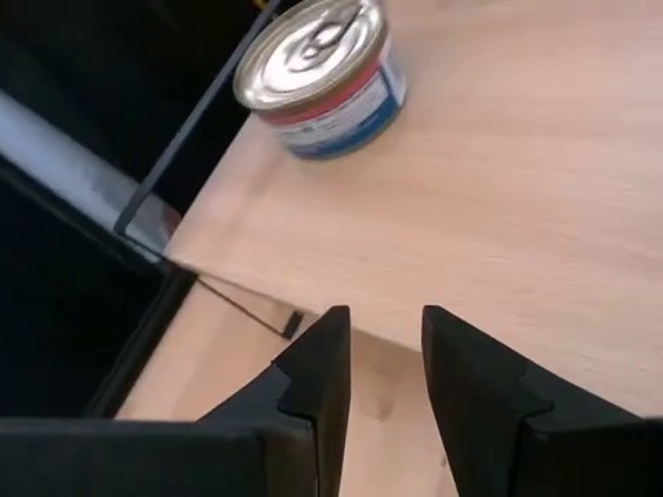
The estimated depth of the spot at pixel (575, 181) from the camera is 173 millimetres.
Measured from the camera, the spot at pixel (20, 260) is 1195 millimetres away.
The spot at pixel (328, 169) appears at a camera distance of 243 millimetres.
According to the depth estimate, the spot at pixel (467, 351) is 78 millimetres from the camera.
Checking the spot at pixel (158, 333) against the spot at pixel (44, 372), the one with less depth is the spot at pixel (158, 333).
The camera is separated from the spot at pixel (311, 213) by 233 millimetres.
